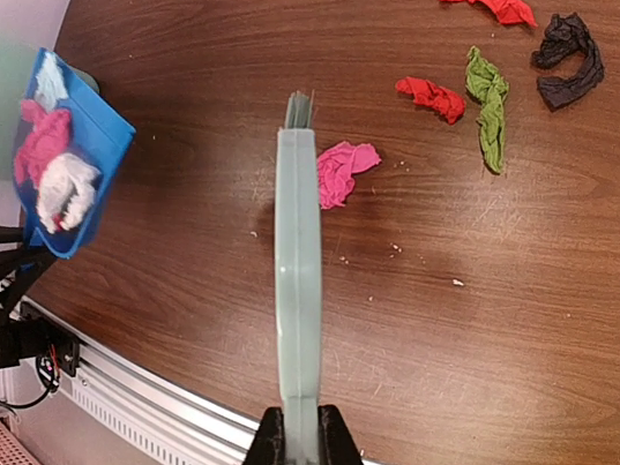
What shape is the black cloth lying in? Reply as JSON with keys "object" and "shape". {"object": "black cloth", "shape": "curved, like a C opening to the left"}
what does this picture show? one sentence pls A wrist-camera view of a tabletop with crumpled colored cloths, a pale green gripper in the middle and a blue bin of cloths off to the left.
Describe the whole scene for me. A pale green gripper tool reaches over a dark brown wood-grain surface with small crumpled cloths scattered on it. At the left a blue container holds a few more cloths, next to some black hardware. A metal rail runs along the lower-left edge of the table.
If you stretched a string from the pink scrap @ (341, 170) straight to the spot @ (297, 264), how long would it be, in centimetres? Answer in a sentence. A straight line from the pink scrap @ (341, 170) to the spot @ (297, 264) would be 27.0 centimeters long.
